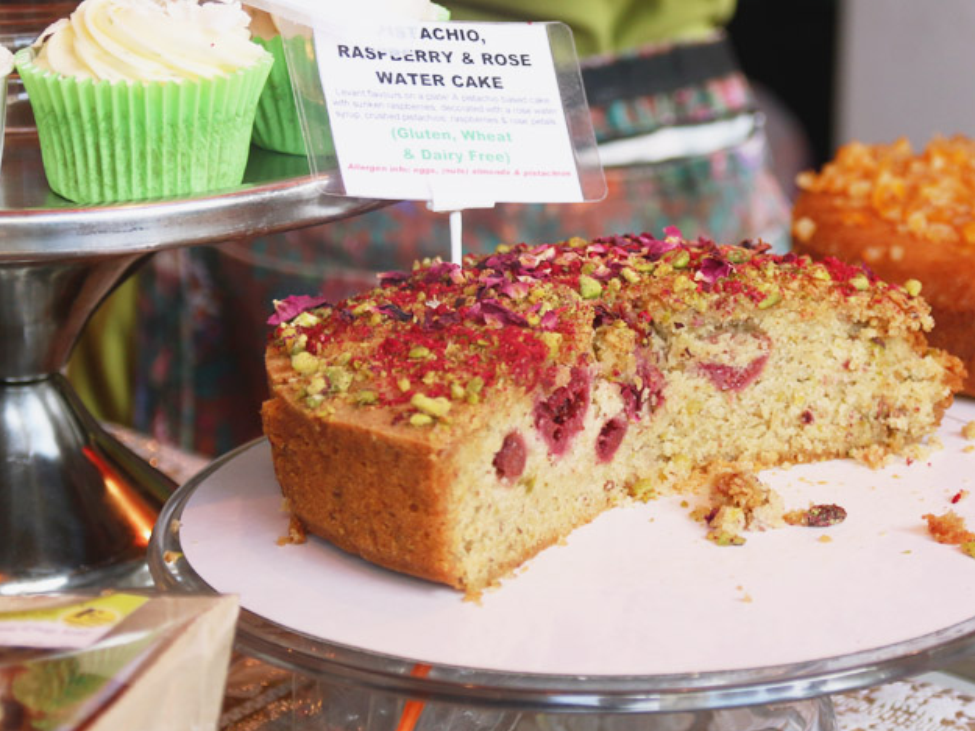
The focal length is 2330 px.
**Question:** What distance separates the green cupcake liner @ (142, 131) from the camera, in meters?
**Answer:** approximately 0.740 meters

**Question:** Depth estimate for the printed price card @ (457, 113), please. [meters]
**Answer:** approximately 0.757 meters

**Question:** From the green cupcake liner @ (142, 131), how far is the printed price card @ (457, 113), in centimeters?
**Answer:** approximately 10.0 centimeters

